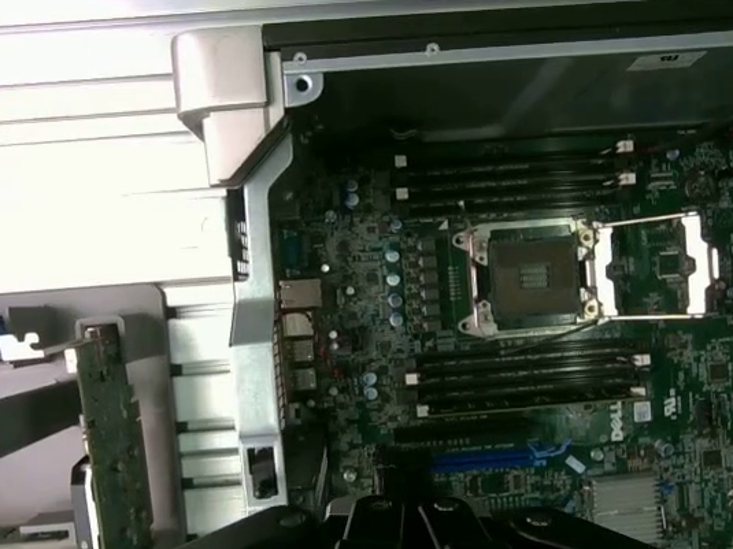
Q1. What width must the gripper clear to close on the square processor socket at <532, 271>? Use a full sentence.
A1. Measured across, the square processor socket at <532, 271> comes to 58mm.

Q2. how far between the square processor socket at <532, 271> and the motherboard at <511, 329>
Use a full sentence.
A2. In the real scene, the square processor socket at <532, 271> and the motherboard at <511, 329> are separated by 40mm, point to point.

